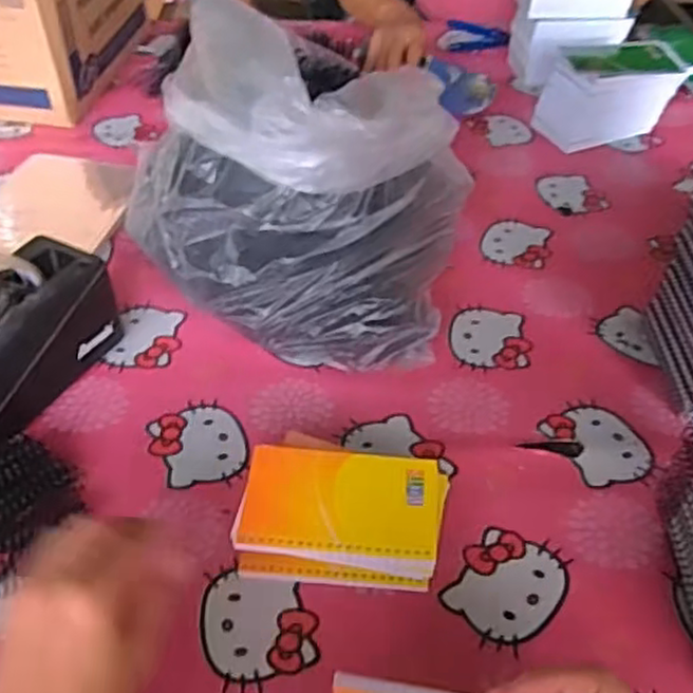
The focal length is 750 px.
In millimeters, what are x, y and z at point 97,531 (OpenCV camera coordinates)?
(-134, 100, 400)

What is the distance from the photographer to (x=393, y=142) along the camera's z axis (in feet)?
2.009

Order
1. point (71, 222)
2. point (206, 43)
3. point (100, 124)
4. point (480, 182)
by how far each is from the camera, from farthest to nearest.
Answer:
1. point (71, 222)
2. point (100, 124)
3. point (480, 182)
4. point (206, 43)

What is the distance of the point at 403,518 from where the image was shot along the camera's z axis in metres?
0.502

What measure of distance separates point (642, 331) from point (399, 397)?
0.244m

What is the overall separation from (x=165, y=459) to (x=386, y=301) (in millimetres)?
225

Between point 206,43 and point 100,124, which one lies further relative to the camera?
point 100,124

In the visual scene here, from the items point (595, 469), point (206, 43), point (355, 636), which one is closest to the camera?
point (355, 636)

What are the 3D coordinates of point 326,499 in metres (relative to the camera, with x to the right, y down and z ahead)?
(-0.013, 0.105, 0.513)

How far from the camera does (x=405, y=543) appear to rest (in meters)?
0.491

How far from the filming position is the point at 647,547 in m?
0.537

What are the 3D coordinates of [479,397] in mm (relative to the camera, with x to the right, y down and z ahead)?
(113, 44, 640)

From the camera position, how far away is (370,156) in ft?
1.953

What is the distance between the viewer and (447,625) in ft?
1.621

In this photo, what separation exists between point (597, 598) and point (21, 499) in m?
0.413

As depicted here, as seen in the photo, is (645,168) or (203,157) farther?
(645,168)

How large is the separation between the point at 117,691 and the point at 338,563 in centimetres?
18.8

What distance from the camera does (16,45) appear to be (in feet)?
3.015

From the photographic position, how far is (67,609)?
0.358 m

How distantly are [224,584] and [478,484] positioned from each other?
204 mm

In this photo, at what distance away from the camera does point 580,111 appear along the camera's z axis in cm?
92.7

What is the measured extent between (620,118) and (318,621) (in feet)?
2.439

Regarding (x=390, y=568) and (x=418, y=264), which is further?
(x=418, y=264)
